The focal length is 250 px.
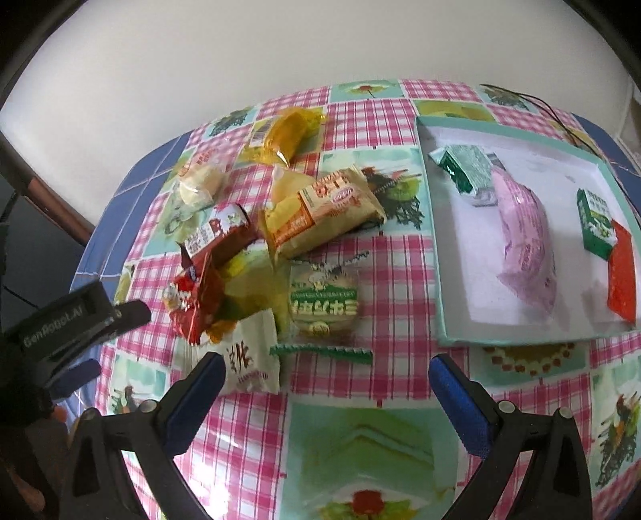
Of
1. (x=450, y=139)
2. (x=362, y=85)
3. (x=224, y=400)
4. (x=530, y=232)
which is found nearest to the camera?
(x=530, y=232)

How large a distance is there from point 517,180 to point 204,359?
29.4 centimetres

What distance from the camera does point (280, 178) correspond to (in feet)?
0.633

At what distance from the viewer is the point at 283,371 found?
163mm

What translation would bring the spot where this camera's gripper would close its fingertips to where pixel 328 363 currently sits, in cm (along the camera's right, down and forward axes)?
(0.1, 1.8, 3.0)

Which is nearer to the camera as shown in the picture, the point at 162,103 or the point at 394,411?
the point at 394,411

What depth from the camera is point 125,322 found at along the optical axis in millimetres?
105

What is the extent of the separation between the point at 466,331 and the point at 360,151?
0.208 m

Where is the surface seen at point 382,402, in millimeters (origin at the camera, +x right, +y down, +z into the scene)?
(37, 76, 140)

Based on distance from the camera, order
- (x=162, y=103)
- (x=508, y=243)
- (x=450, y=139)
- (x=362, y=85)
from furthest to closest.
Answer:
(x=162, y=103) → (x=362, y=85) → (x=450, y=139) → (x=508, y=243)

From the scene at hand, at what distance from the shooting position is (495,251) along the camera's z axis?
0.158 metres

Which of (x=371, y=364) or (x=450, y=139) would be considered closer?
(x=371, y=364)

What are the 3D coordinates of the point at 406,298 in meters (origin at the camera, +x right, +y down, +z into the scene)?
(0.057, 0.012, 0.166)

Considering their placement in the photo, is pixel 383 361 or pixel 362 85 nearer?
pixel 383 361

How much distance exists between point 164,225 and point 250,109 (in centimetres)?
26.4

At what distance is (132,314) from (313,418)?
0.132m

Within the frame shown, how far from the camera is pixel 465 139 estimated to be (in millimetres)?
208

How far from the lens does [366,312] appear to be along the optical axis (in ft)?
0.555

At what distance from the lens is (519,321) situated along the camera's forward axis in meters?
0.134

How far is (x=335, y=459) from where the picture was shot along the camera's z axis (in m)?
0.128

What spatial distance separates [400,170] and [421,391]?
0.199 meters

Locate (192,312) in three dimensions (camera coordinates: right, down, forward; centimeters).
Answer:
(-9.6, 2.2, 15.8)

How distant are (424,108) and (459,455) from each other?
37.3 centimetres

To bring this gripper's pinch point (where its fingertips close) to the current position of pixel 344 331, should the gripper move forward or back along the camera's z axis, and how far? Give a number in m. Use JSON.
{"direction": "forward", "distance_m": 0.037}

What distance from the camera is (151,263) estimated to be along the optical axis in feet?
0.831

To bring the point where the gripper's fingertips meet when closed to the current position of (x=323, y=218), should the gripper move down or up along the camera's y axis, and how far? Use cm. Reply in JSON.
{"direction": "up", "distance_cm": 8.2}

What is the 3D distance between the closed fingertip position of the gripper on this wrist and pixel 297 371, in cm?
4.5
